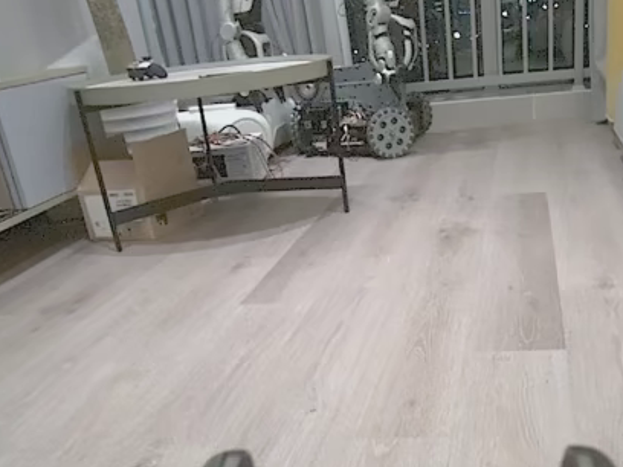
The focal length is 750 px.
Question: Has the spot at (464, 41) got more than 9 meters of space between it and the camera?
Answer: No.

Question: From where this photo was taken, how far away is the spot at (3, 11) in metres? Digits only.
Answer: 3.0

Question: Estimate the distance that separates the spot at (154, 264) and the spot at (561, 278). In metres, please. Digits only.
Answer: 1.2

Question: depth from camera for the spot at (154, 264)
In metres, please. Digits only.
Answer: 2.3

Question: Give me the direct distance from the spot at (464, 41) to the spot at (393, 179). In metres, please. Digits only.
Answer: 1.5

